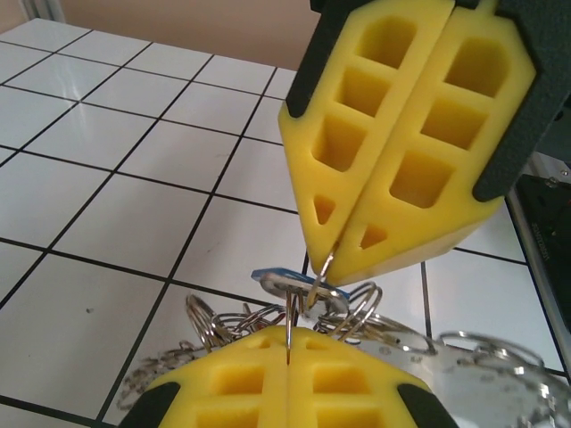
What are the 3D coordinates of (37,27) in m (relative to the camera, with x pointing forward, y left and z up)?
(0.540, 0.381, 0.292)

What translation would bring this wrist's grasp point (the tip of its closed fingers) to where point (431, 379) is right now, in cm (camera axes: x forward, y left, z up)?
(13.8, -9.6, -7.4)

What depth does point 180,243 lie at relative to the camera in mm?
294

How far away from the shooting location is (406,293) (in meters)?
0.28

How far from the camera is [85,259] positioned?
0.27 metres

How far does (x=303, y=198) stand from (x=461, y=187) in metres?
0.03

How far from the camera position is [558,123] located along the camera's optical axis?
4.19 inches

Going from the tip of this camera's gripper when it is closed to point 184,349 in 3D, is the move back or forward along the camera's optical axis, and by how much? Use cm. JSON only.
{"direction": "forward", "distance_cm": 13.7}

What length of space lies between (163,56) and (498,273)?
0.51 meters

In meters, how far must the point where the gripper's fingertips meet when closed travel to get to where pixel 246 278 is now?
0.19

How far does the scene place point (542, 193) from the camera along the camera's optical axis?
1.261 feet

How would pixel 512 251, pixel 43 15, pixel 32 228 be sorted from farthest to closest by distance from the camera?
pixel 43 15, pixel 512 251, pixel 32 228

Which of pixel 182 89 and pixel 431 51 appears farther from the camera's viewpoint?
pixel 182 89

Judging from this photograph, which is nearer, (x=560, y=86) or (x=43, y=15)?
(x=560, y=86)

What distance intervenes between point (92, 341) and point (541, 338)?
329mm

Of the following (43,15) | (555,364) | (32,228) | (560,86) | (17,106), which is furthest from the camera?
(43,15)

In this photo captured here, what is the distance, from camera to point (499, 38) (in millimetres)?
68

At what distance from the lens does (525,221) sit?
0.36 meters

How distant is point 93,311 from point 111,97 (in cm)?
29.3

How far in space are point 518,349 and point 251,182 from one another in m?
0.26

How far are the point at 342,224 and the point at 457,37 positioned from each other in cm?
4.4

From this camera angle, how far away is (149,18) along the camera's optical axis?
580 mm

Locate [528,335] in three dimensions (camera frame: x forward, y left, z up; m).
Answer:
(0.272, -0.191, -0.093)

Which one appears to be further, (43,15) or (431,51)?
(43,15)

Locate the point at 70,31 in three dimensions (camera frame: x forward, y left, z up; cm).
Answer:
(54.4, 33.3, 28.7)

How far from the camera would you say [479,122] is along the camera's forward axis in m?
0.07

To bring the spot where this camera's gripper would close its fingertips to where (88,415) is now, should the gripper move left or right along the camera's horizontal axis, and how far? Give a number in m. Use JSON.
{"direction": "left", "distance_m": 0.115}
